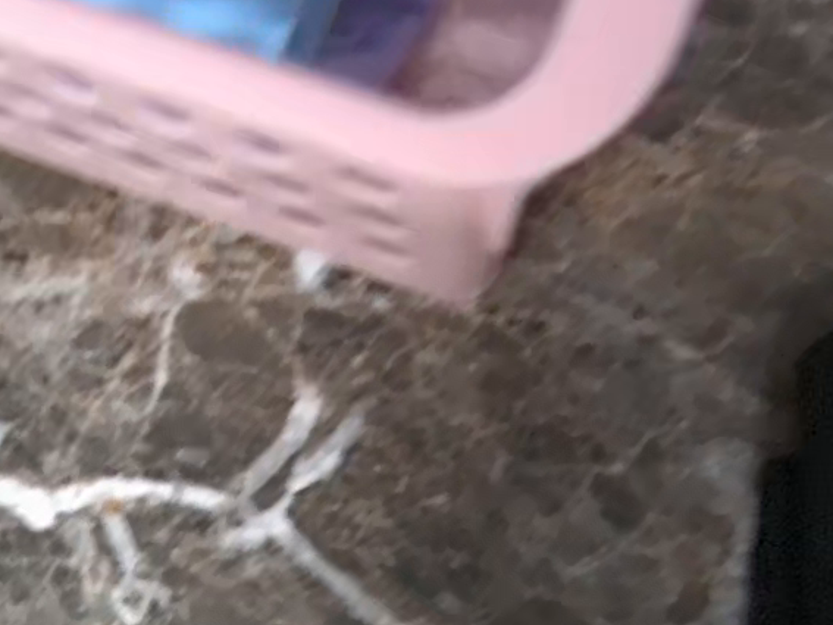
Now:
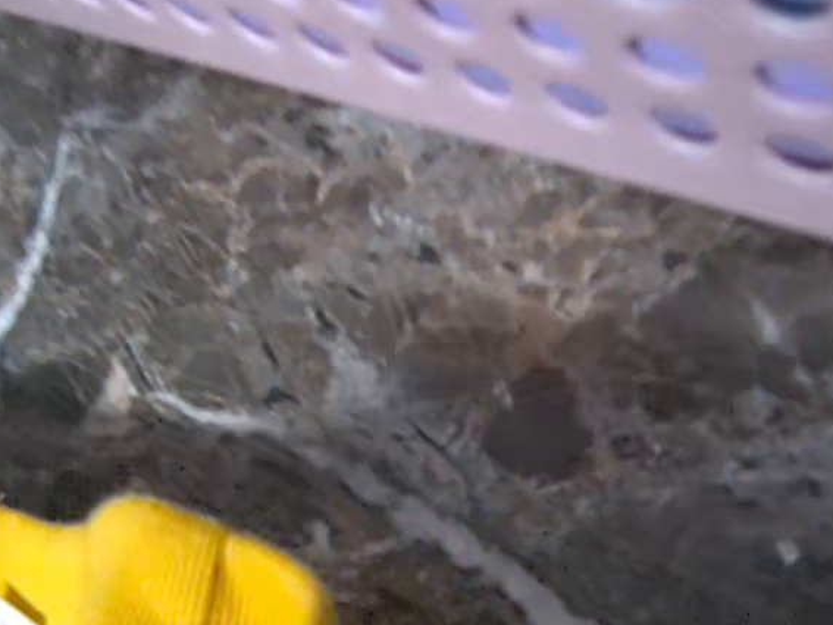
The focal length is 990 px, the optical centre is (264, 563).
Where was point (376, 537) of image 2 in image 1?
out of view
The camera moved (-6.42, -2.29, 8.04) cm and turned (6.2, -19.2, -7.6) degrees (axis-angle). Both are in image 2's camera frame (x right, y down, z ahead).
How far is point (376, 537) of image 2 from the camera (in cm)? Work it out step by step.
Same point in image 1: out of view, so can't triangulate
Depth by eye: about 16.3 cm
